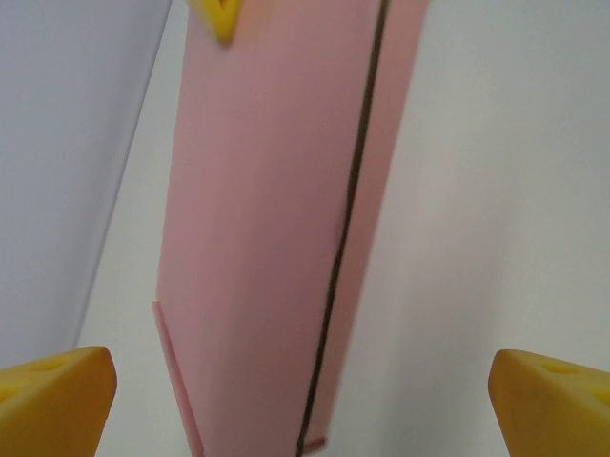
If you measured from the camera, would the spot at [532, 163] or the spot at [52, 413] be closer?
A) the spot at [52, 413]
B) the spot at [532, 163]
A
If you measured from the camera, would the spot at [485, 234] or the spot at [28, 138] be closer?
A) the spot at [28, 138]
B) the spot at [485, 234]
B
If you measured from the camera, would the spot at [595, 83] or the spot at [60, 203] be closer?
A) the spot at [60, 203]
B) the spot at [595, 83]
B
How far off is the spot at [94, 76] from whoever took this picture?
A) 83.8 cm
B) 50.6 cm
C) 229.4 cm
D) 138.6 cm
B
how far is the spot at [94, 76] from the spot at [595, 83] in real life
A) 92.0 cm
B) 20.0 cm
C) 55.3 cm
D) 33.3 cm
C
